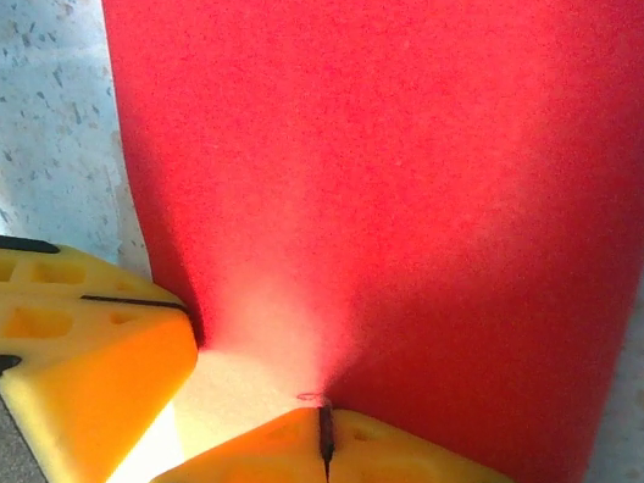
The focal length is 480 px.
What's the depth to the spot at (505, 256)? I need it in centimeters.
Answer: 6.0 cm.
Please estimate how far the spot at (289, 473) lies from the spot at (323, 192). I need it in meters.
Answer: 0.042 m.
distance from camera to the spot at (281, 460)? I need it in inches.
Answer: 2.7 in.
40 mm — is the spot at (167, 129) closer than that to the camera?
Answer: No.
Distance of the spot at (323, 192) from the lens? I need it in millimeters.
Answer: 74 mm.
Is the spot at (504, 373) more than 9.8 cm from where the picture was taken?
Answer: No.
